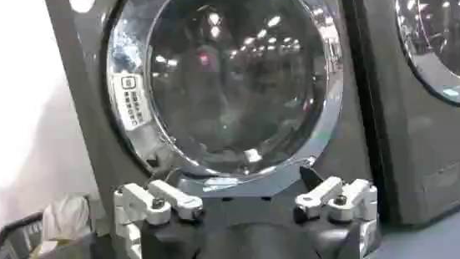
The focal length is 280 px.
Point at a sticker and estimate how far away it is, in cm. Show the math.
Position in the image: (133, 111)
Edge pixels: (125, 74), (137, 127)
Apparent size = √((137 − 125)² + (127 − 74)²) = 54 px
True size ≈ 10.3 cm
Distance = focal length × true size ÷ apparent size = 280 × 10.3 ÷ 54 = 53.4 cm
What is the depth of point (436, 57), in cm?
81.5
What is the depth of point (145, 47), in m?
0.52
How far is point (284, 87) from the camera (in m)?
0.68
